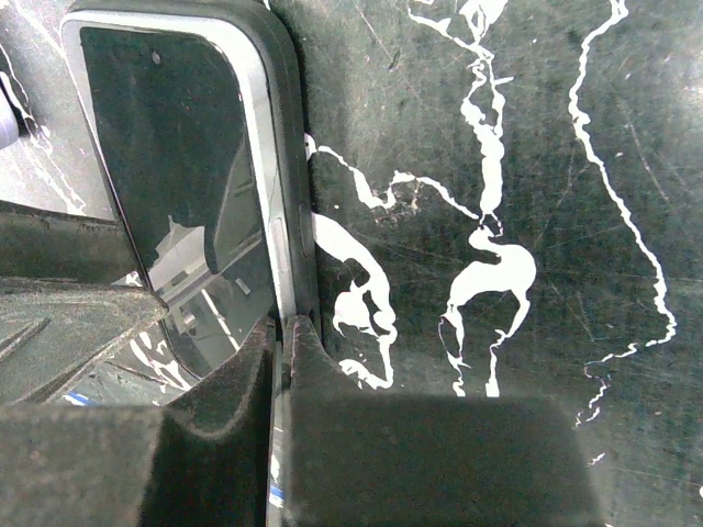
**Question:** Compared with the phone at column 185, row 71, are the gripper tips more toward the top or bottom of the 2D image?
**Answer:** bottom

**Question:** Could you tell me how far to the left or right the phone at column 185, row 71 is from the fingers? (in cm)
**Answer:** left: 2.0

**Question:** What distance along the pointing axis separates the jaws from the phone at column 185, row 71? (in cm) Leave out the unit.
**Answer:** 2.3

